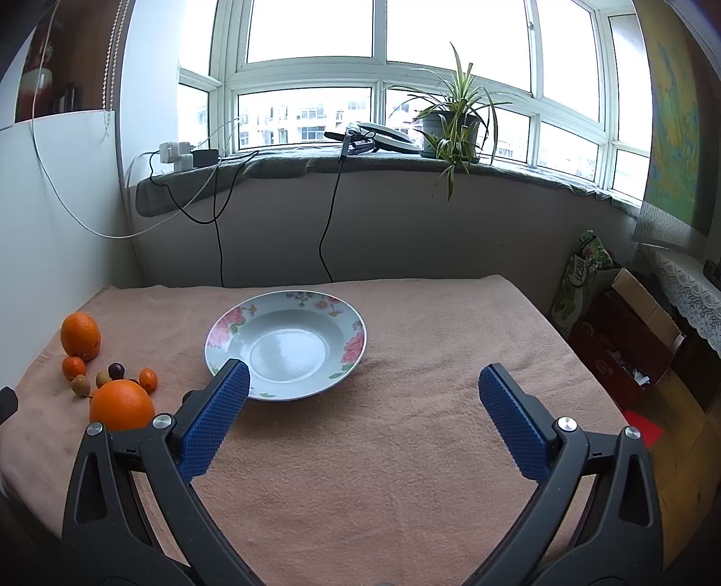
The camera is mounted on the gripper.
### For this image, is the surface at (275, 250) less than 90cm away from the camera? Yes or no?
yes

